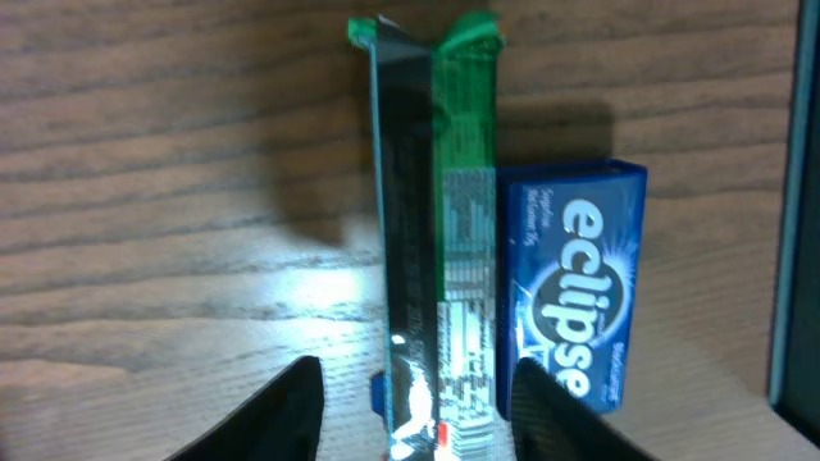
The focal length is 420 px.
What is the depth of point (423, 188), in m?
0.099
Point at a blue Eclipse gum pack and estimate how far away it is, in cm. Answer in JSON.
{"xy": [570, 205], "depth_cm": 10.5}
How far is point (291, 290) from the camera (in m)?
0.130
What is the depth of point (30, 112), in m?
0.107
